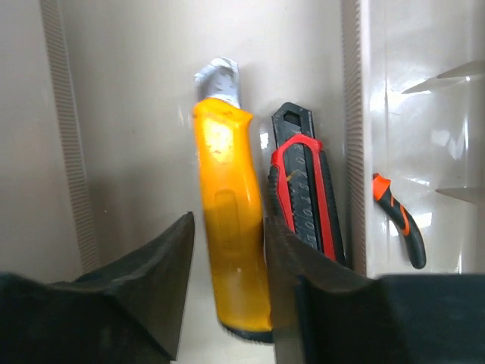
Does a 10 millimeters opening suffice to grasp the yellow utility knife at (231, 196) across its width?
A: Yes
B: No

B: No

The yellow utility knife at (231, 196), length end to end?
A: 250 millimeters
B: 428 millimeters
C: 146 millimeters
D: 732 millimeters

C: 146 millimeters

